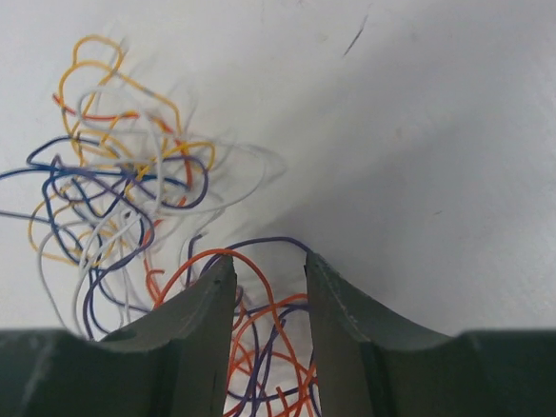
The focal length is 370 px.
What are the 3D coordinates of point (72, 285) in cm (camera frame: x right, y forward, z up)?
(-14.1, 25.3, -5.2)

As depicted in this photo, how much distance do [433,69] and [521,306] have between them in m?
0.098

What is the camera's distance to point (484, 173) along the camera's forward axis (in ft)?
0.481

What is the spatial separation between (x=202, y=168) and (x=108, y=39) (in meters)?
0.104

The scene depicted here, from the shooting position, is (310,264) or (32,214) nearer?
(310,264)

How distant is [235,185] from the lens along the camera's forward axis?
19.5cm

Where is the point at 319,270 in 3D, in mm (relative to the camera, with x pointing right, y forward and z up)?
(13, 122, -20)

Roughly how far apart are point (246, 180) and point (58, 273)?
16.4 cm

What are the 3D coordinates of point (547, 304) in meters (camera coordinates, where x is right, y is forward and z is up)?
(0.102, 0.143, -0.036)

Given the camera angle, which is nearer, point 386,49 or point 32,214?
point 386,49

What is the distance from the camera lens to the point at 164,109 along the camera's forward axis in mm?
210

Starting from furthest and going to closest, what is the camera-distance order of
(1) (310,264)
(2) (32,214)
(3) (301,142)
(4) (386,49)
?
(2) (32,214), (3) (301,142), (4) (386,49), (1) (310,264)

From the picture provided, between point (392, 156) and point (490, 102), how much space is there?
0.132 feet

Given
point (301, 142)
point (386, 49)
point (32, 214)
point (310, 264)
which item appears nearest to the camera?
point (310, 264)

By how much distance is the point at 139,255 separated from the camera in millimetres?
219

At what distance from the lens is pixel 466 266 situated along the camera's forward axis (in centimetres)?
15.4

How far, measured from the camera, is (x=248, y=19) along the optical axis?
182mm

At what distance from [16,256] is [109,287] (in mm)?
104

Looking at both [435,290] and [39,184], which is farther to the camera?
[39,184]

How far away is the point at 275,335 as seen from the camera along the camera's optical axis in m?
0.185

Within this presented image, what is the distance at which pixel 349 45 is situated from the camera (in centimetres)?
16.3

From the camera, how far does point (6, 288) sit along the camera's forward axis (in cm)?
29.9

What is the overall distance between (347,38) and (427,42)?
0.033 metres
